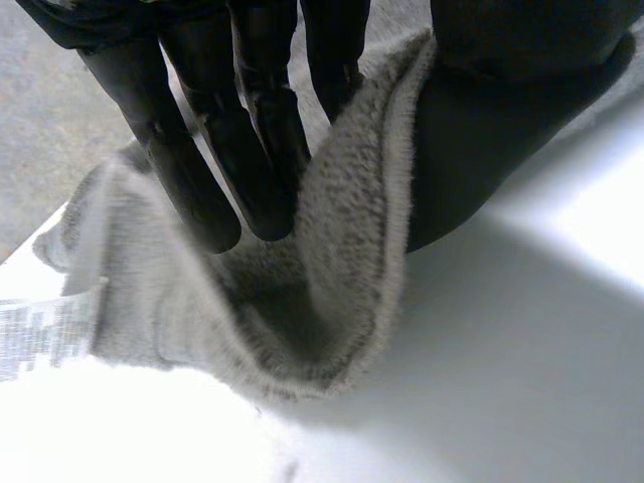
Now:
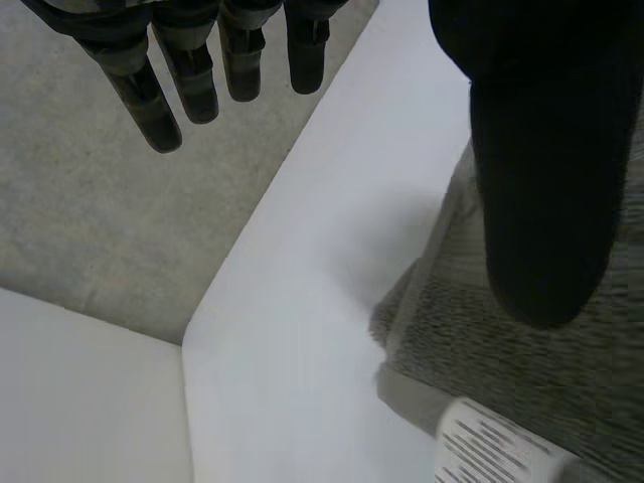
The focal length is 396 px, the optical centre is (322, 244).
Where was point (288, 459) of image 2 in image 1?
out of view
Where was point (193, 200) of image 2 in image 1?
[17, 155]
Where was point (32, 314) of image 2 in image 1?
out of view
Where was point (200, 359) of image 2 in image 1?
out of view
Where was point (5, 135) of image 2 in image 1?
out of view
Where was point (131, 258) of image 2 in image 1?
out of view
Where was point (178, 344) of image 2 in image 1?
out of view
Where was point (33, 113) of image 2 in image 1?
out of view
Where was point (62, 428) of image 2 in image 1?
out of view
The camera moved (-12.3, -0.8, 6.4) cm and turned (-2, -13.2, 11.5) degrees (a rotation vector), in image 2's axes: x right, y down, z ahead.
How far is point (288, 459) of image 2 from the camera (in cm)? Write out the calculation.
In image 1: out of view, so can't triangulate
Depth ≈ 27.1 cm
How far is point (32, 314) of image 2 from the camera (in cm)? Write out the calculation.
In image 1: out of view, so can't triangulate
Depth ≈ 47.0 cm
